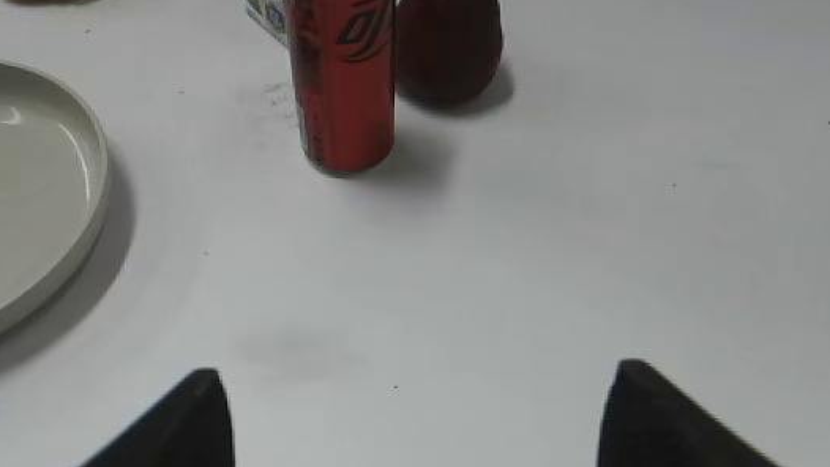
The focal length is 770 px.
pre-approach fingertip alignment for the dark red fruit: 2 cm right; 2 cm up
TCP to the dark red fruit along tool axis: 36 cm
